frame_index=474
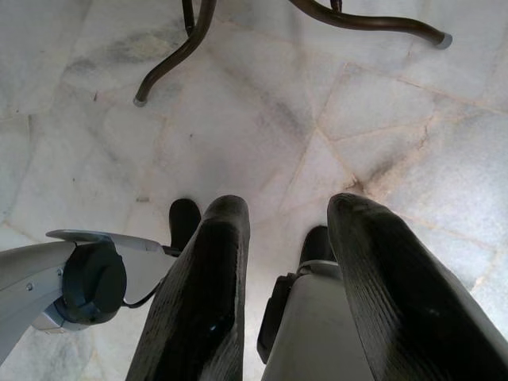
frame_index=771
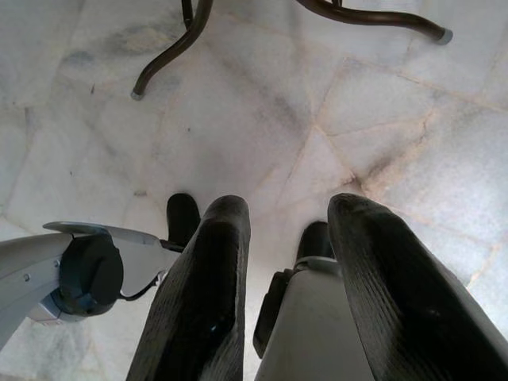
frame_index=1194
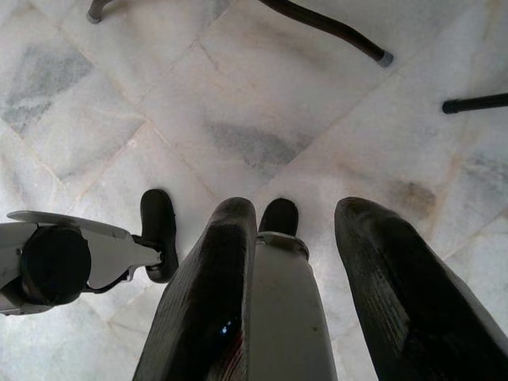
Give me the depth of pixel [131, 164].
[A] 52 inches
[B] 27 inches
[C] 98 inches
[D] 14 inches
B
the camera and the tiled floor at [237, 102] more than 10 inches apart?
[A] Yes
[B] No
A
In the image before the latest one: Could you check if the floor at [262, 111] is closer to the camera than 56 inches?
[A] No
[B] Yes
B
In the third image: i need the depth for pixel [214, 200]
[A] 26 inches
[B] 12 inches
A
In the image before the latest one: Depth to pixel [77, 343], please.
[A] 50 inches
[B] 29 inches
B
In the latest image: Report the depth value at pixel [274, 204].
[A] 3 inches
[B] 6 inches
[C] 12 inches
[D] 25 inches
D
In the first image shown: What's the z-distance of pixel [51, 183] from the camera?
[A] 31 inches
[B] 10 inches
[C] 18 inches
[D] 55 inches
A
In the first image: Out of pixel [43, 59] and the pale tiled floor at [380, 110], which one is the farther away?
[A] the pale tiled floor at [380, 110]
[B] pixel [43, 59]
B
